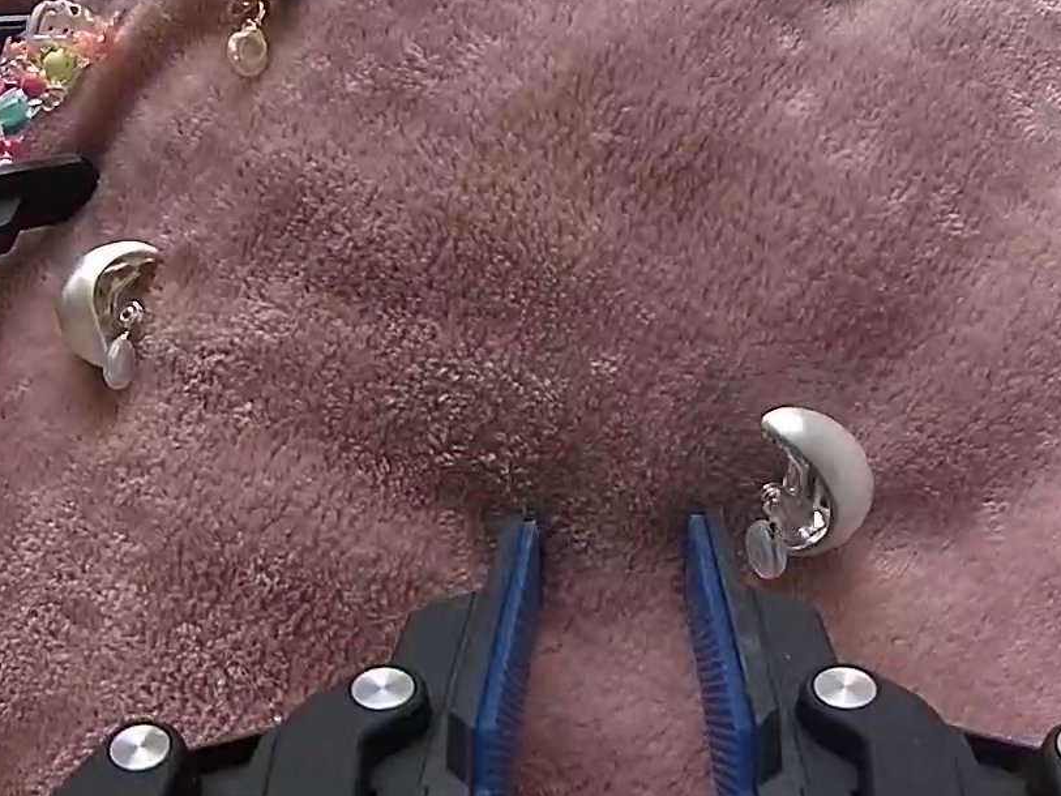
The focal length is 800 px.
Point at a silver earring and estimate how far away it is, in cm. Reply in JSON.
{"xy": [821, 501], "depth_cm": 11.3}
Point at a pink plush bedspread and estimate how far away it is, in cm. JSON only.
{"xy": [762, 25], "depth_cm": 14.0}
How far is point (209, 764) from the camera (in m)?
0.066
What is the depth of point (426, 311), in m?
0.129
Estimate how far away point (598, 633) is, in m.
0.113
